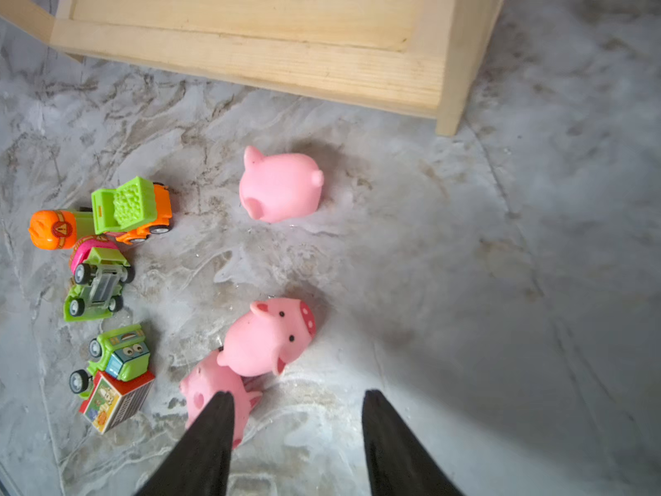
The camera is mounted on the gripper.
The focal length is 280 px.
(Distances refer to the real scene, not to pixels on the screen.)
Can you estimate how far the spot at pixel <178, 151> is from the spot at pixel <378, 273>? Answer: Straight line: 15.1 cm.
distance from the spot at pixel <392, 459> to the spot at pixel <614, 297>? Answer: I get 10.4 cm.
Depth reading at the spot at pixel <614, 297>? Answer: I'd say 11.6 cm.
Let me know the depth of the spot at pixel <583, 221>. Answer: The depth is 11.9 cm.
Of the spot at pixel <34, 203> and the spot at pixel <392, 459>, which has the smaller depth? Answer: Should be the spot at pixel <392, 459>.
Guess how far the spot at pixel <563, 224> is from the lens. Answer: About 12.1 cm.
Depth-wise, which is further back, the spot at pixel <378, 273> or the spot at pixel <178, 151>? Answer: The spot at pixel <178, 151> lies farther out.
